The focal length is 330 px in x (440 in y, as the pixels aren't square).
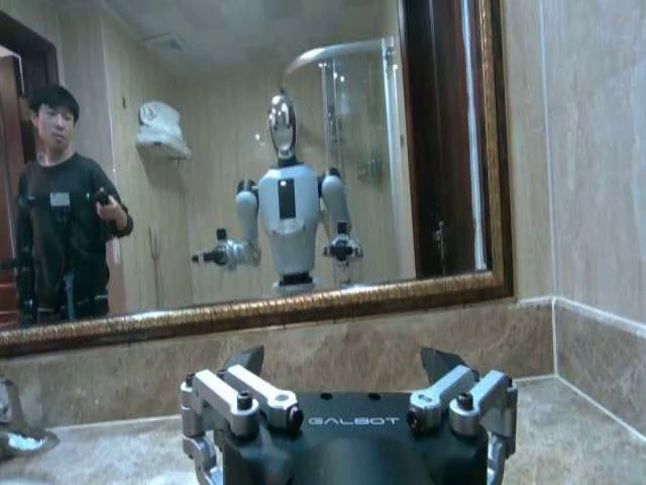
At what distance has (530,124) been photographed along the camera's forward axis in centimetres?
67.5

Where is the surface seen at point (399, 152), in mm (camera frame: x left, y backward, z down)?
(-472, -2048, -462)

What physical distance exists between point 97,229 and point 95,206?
8.5 cm

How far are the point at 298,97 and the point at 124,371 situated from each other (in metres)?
2.116

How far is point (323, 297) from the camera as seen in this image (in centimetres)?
68.1

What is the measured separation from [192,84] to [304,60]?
46.26 inches

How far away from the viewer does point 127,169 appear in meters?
2.230

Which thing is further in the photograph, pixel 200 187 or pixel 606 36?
pixel 200 187

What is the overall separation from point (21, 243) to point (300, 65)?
183.7 centimetres

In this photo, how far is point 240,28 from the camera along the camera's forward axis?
2.578m

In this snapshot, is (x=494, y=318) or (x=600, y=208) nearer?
(x=600, y=208)

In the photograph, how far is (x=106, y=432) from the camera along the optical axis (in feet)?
2.267

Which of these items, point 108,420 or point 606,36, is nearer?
point 606,36

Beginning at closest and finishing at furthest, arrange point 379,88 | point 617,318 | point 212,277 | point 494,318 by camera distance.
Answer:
point 617,318 → point 494,318 → point 379,88 → point 212,277

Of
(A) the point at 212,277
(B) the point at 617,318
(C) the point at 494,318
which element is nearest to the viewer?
(B) the point at 617,318

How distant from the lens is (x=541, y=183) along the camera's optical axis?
25.79 inches

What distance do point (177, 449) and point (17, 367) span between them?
47.3 cm

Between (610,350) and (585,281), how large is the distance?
0.097 metres

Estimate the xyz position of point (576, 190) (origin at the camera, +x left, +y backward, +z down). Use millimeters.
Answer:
(-456, -583, -81)

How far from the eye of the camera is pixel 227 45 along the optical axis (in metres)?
2.741

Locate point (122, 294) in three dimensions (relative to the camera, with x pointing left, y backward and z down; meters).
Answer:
(1.261, -2.053, 0.206)

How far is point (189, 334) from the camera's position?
720 mm

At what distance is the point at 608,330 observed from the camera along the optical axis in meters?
0.523
